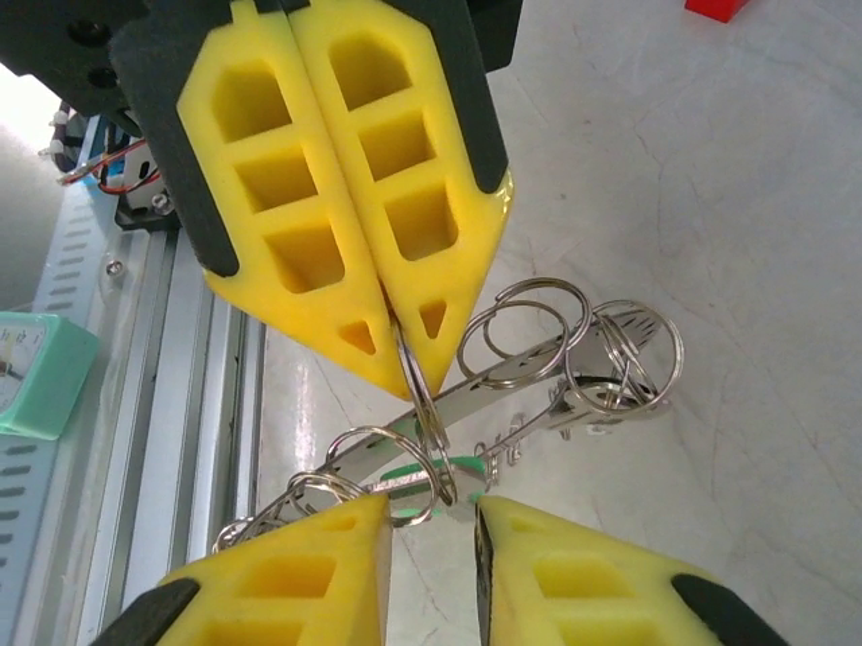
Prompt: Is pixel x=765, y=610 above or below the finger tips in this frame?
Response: below

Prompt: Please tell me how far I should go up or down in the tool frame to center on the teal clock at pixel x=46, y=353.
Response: down by 5.7 cm

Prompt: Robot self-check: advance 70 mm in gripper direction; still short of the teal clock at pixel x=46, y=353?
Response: yes

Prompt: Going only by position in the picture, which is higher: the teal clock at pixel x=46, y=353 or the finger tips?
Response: the teal clock at pixel x=46, y=353

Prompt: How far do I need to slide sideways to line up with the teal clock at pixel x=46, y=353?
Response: left by 19.3 cm

